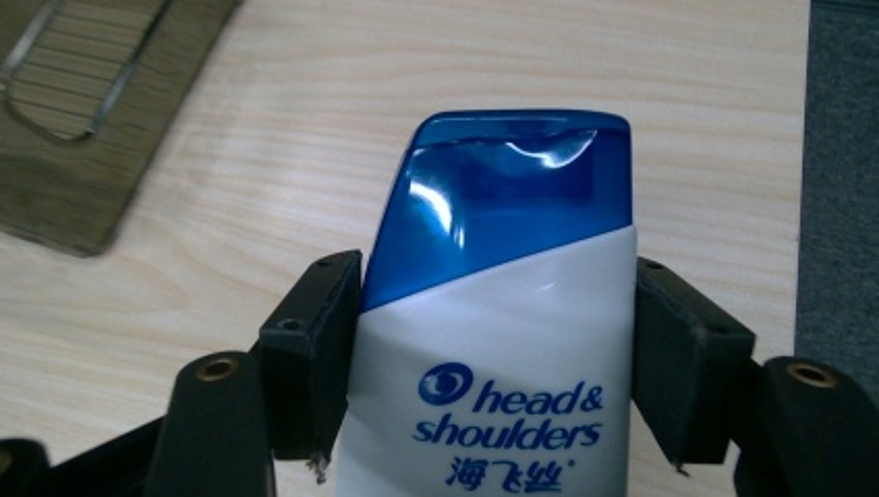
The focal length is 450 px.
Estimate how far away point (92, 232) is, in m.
0.18
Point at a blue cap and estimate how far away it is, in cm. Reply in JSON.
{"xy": [511, 189], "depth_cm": 8.3}
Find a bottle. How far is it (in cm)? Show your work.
Location: (486, 415)
Edges: (364, 298), (633, 311)
Apparent size = √((633 − 364)² + (311 − 298)²) = 269 px
Actual size ≈ 5.1 cm
Distance = focal length × actual size / apparent size = 450 × 5.1 / 269 = 8.5 cm
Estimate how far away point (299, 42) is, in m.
0.21
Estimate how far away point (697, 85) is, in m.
0.18
